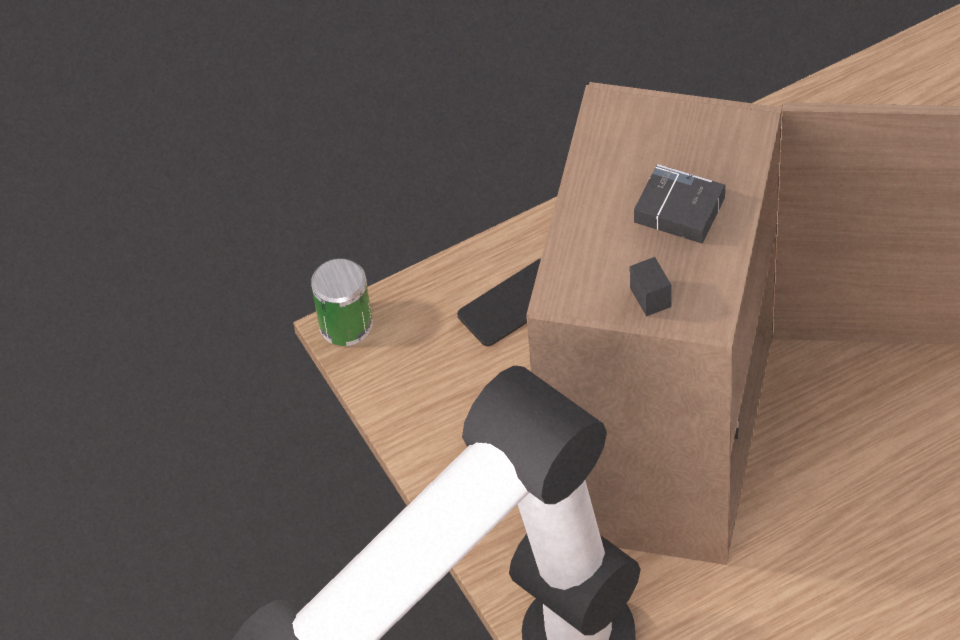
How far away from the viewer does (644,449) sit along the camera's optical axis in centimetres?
353.1

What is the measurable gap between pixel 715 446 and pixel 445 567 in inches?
17.94

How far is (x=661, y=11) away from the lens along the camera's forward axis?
5361mm

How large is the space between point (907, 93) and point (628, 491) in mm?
872

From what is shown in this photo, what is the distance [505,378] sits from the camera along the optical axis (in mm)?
3182

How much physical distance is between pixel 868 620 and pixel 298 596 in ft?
4.239

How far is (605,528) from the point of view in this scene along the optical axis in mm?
3703

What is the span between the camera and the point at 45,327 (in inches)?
197.60

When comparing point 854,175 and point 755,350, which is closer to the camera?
point 854,175

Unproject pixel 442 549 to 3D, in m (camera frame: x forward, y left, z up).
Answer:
(3.177, 0.041, -0.253)

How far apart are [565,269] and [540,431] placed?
0.313 meters

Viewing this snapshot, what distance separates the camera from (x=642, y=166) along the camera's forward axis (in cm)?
347.8

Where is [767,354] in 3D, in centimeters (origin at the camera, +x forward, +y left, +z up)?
(388.7, -38.8, -4.7)

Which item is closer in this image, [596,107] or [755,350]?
[596,107]

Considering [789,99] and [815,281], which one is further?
[789,99]

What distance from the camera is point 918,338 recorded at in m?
3.882

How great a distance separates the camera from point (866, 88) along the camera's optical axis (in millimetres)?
4159
